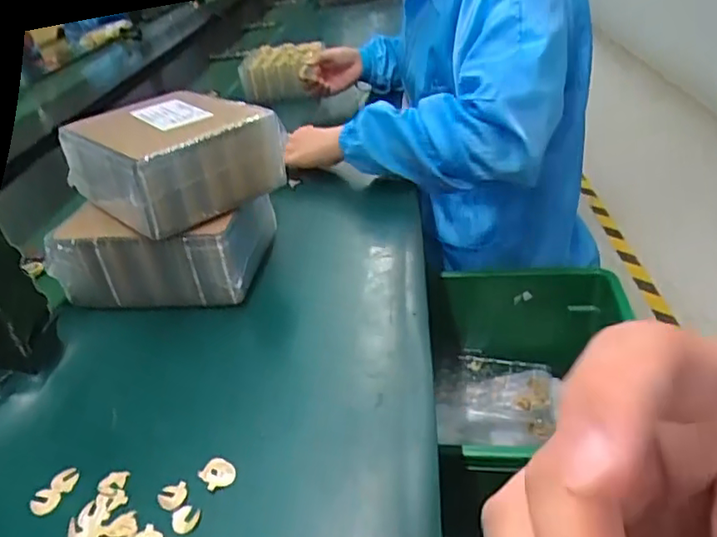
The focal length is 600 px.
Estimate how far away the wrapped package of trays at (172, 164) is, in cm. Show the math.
Edges: (69, 184), (279, 119)
Actual span ≈ 20.4 cm
Span in the image = sqrt((279 - 69)^2 + (184 - 119)^2) = 220 px
Depth = focal length * actual span / span in the image = 600 * 20.4 / 220 = 55.6 cm
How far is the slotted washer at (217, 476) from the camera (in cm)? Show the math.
Edges: (206, 487), (234, 466)
Actual span ≈ 2.3 cm
Span in the image = sqrt((234 - 206)^2 + (487 - 466)^2) = 35 px
Depth = focal length * actual span / span in the image = 600 * 2.3 / 35 = 39.4 cm
